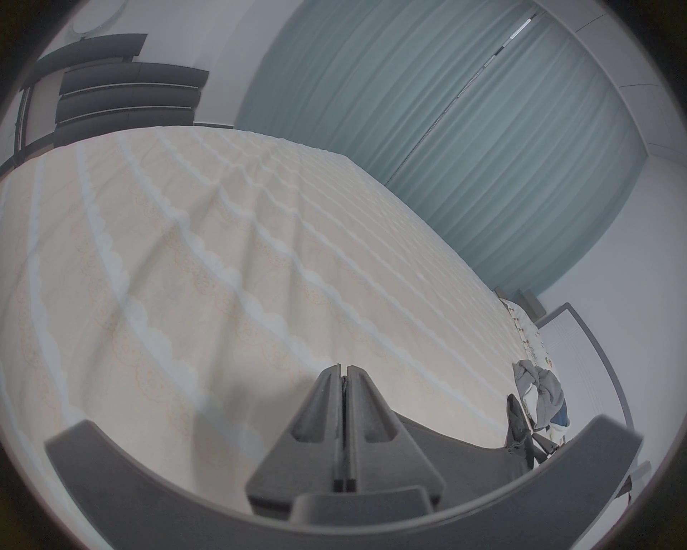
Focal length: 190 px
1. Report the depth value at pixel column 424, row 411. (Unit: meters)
Approximately 0.167 meters
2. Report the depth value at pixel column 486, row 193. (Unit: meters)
Approximately 1.107 meters
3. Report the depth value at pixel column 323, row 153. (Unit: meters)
Approximately 0.742 meters
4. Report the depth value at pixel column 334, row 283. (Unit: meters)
Approximately 0.222 meters
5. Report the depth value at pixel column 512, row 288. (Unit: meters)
Approximately 1.356 meters
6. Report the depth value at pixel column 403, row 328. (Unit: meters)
Approximately 0.242 meters
